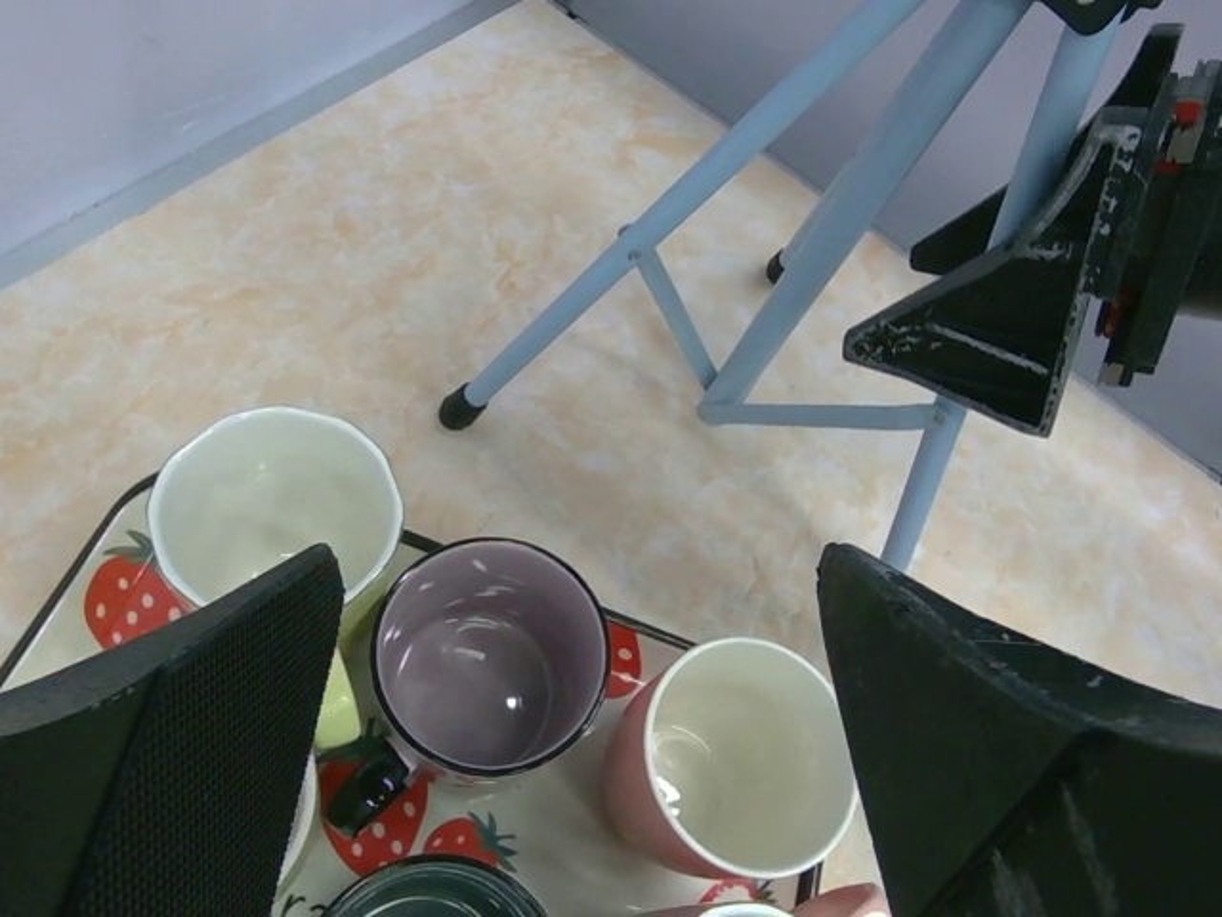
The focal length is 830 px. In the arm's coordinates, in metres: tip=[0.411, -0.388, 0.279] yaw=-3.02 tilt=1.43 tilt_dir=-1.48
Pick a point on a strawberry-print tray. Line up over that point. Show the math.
Strawberry-print tray: at (527, 826)
Where the gripper would land: (487, 759)
Error right in the image ≈ 0.027 m
Error up in the image ≈ -0.009 m
Image right, in the arm's axes = (cos(yaw), sin(yaw)) = (cos(-3.02), sin(-3.02)) = (-0.993, -0.121)
Image up, in the arm's axes = (-sin(yaw), cos(yaw)) = (0.121, -0.993)
Move = error right × image right + error up × image up = 0.027 × (-0.993, -0.121) + (-0.009) × (0.121, -0.993) = (-0.028, 0.006) m
New position = tip + move = (0.411, -0.388) + (-0.028, 0.006) = (0.383, -0.382) m
Length of the move = √((-0.028)² + 0.006²) = 0.029 m
Lined up before the move (within 0.02 m)? 0.029 ≥ 0.02, so no
